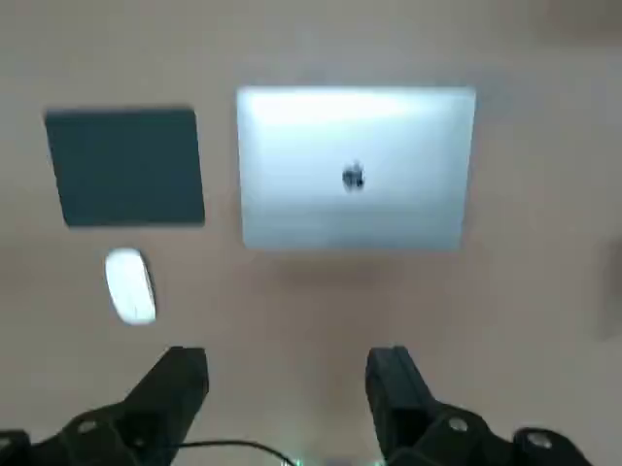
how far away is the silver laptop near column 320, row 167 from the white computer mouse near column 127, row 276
316 mm
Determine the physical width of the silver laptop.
213 mm
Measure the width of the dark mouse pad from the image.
206 mm
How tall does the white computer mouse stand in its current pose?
19 mm
